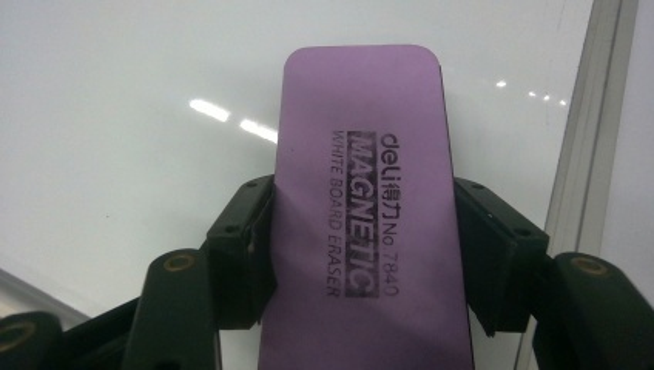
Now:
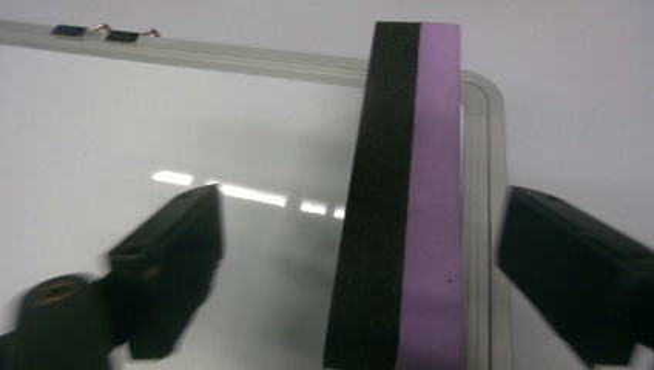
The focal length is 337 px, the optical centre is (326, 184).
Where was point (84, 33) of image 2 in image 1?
out of view
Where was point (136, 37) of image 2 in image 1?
out of view
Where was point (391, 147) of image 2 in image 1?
moved
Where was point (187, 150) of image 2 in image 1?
out of view
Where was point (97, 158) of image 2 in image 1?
out of view
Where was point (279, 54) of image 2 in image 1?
out of view
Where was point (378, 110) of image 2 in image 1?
moved
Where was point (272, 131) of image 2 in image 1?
out of view
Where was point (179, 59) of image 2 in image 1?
out of view
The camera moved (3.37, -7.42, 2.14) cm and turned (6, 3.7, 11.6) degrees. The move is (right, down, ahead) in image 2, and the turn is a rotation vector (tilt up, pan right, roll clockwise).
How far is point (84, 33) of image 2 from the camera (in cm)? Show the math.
Match in image 1: out of view, so can't triangulate
Depth by eye ≈ 18.9 cm
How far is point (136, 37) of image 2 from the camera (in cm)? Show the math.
Match in image 1: out of view, so can't triangulate
Depth by eye ≈ 18.4 cm
